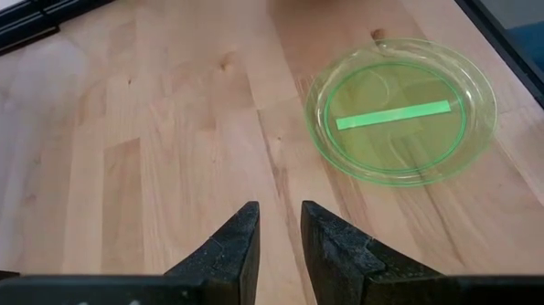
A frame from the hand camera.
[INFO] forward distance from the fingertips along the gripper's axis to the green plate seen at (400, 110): 17.8 centimetres
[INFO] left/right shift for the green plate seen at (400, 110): Right 12.5 centimetres
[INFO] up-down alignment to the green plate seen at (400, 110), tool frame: Up 1.2 centimetres
